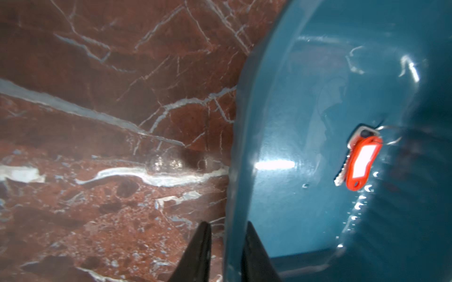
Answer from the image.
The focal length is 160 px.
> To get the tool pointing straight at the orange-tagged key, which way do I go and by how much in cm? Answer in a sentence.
Pointing the fingers straight at the orange-tagged key calls for a shift of 11.7 cm right and 2.0 cm up.
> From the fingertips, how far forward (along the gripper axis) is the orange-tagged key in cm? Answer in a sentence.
Ignoring sideways offset, the orange-tagged key is ahead of the fingertips along the tool axis by 5.2 cm.
